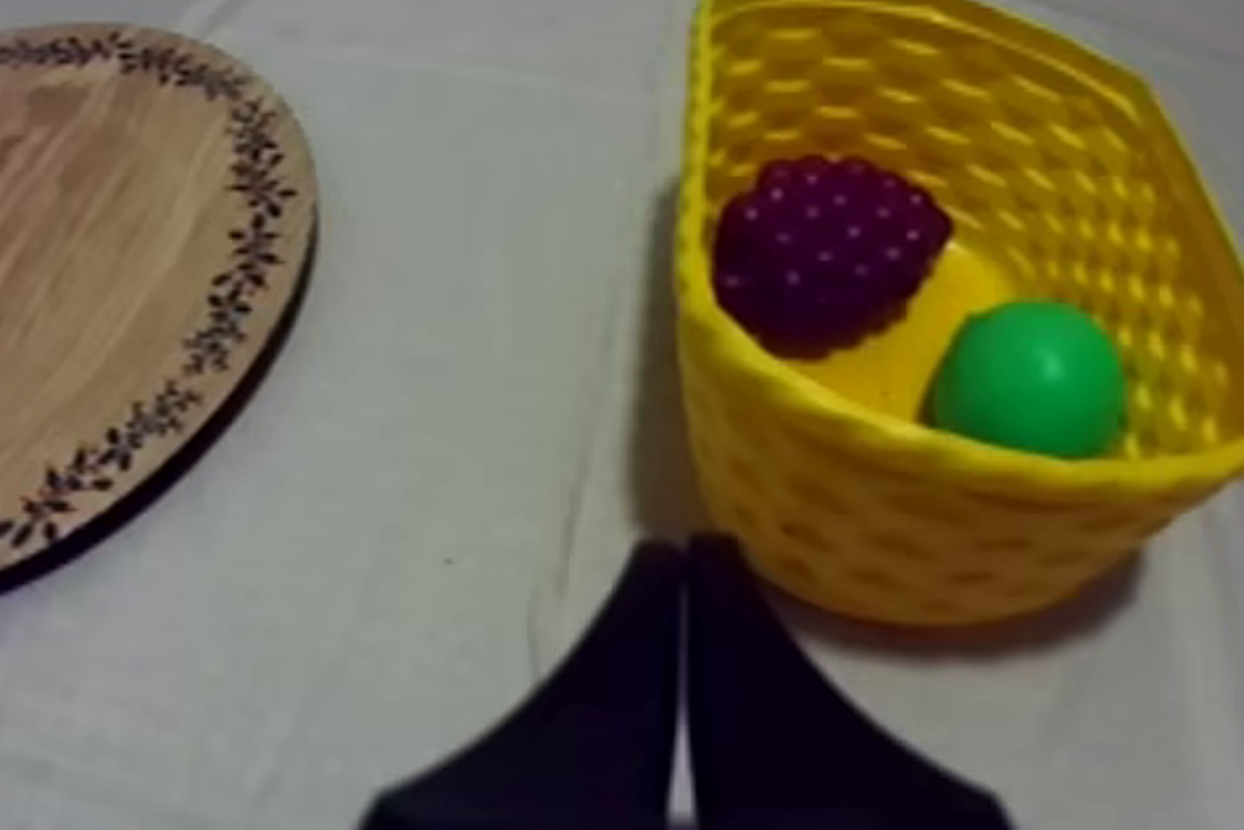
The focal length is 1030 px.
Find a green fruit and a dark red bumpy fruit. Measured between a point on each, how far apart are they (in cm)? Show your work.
Green fruit: at (1031, 383), depth ≈ 30.5 cm
Dark red bumpy fruit: at (834, 233), depth ≈ 35.0 cm
Offset across the image ≈ 7.6 cm
Depth offset = 35.0 - 30.5 = 4.5 cm
Straight-line distance = √(offset across the image² + depth offset²) = √(7.6² + 4.5²) = 8.8 cm
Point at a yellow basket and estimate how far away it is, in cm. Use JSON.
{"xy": [913, 525], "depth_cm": 24.0}
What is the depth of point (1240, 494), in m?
0.366
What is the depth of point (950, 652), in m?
0.298
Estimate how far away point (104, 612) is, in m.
0.247
